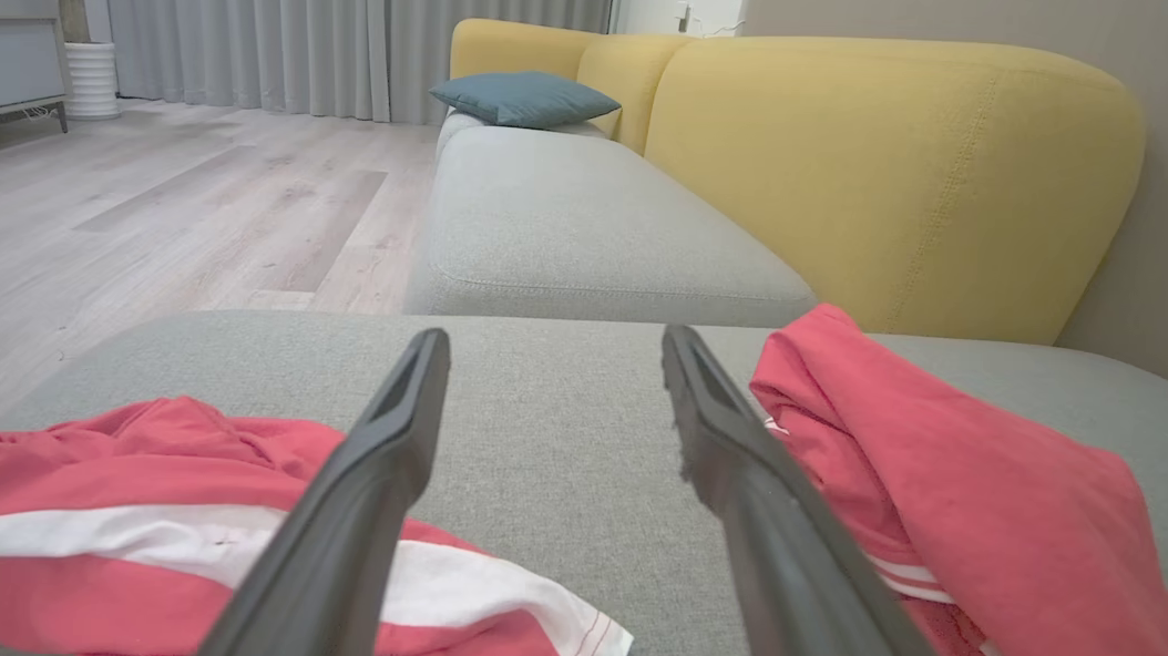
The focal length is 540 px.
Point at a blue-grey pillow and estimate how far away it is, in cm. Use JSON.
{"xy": [530, 99], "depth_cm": 167.1}
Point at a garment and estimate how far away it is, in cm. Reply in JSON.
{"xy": [71, 536], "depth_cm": 19.0}
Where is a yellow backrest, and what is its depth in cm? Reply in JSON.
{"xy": [923, 165], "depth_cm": 64.4}
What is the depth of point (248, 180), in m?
2.03
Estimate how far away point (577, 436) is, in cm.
33.2
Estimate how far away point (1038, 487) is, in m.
0.22
